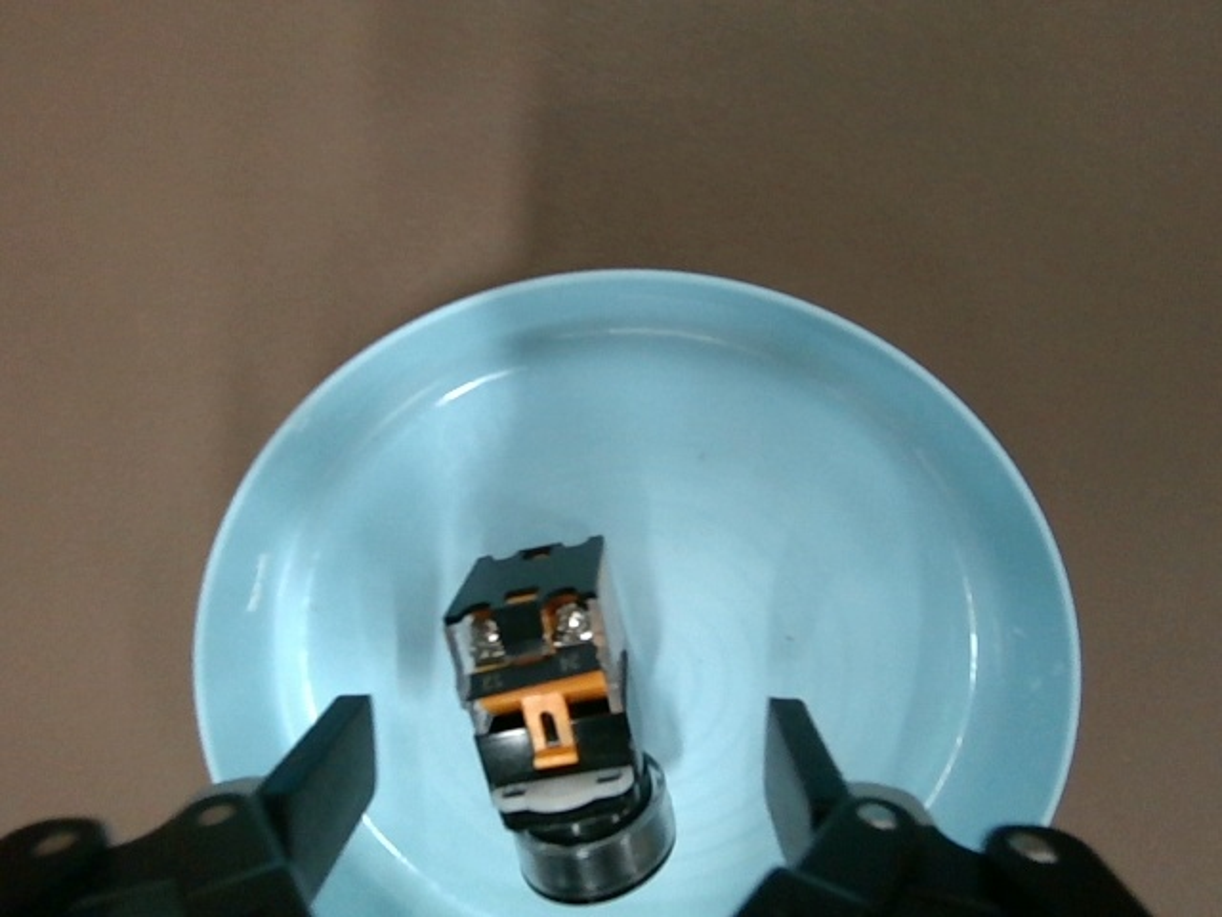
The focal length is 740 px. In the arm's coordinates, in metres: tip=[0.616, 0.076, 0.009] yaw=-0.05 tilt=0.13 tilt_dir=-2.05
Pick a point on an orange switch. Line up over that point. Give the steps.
Orange switch: pixel (552, 705)
Going straight down, the gripper lands at: (570, 746)
Error right in the image ≈ 0.000 m
Error up in the image ≈ 0.024 m
Image right, in the arm's axes = (cos(yaw), sin(yaw)) = (cos(-0.05), sin(-0.05)) = (0.999, -0.050)
Image up, in the arm's axes = (-sin(yaw), cos(yaw)) = (0.050, 0.999)
Move = error right × image right + error up × image up = 0.000 × (0.999, -0.050) + 0.024 × (0.050, 0.999) = (0.001, 0.024) m
Target = tip + move = (0.616, 0.076) + (0.001, 0.024) = (0.617, 0.100) m
Distance to move = √(0.001² + 0.024²) = 0.024 m
Lined up before the move (within 0.02 m)? 0.024 ≥ 0.02, so no
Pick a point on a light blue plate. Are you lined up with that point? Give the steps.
Light blue plate: pixel (842, 497)
Going straight down, the gripper lands at: (570, 746)
Error right in the image ≈ 0.059 m
Error up in the image ≈ 0.055 m
Image right, in the arm's axes = (cos(yaw), sin(yaw)) = (cos(-0.05), sin(-0.05)) = (0.999, -0.050)
Image up, in the arm's axes = (-sin(yaw), cos(yaw)) = (0.050, 0.999)
Move = error right × image right + error up × image up = 0.059 × (0.999, -0.050) + 0.055 × (0.050, 0.999) = (0.062, 0.052) m
Target = tip + move = (0.616, 0.076) + (0.062, 0.052) = (0.678, 0.128) m
Distance to move = √(0.062² + 0.052²) = 0.081 m
Lined up (within 0.02 m)? 0.081 ≥ 0.02, so no
